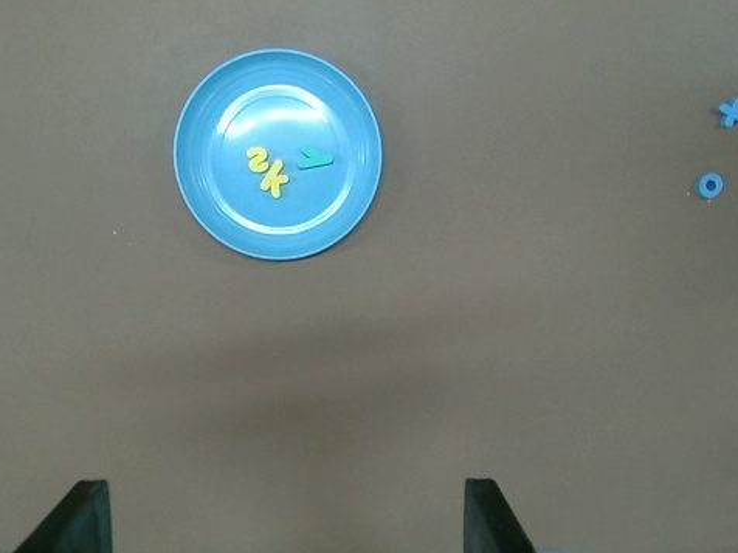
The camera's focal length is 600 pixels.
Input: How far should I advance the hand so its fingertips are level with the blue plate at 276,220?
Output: Looking down the gripper's axis, the fingertips are behind the blue plate at 276,220 by 44.1 cm.
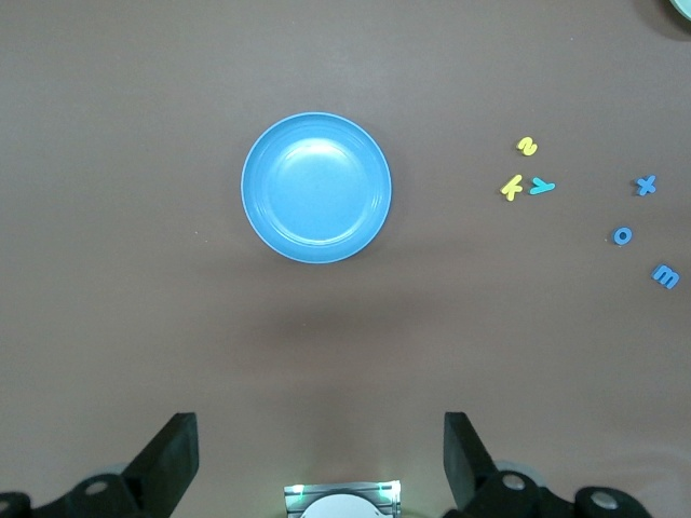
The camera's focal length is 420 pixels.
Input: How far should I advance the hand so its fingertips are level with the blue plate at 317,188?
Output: Looking down the gripper's axis, the fingertips are behind the blue plate at 317,188 by 41.8 cm.
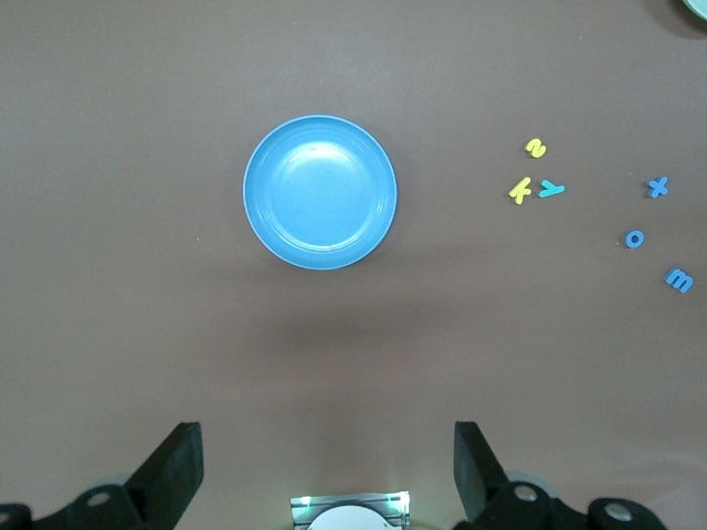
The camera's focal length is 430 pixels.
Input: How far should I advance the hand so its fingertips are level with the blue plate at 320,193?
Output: Looking down the gripper's axis, the fingertips are behind the blue plate at 320,193 by 41.8 cm.
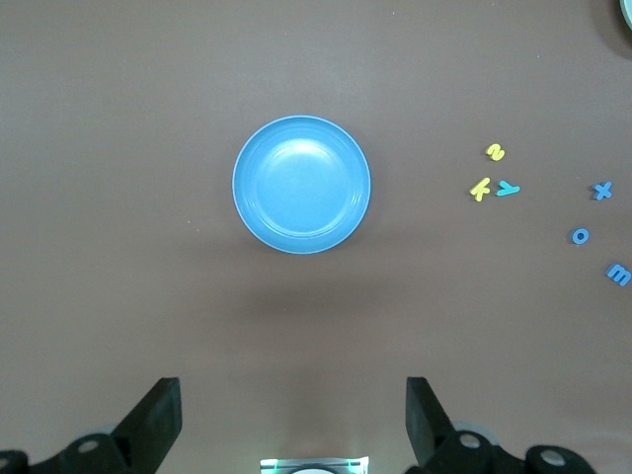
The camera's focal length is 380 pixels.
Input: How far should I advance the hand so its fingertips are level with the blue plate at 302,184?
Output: Looking down the gripper's axis, the fingertips are behind the blue plate at 302,184 by 41.3 cm.
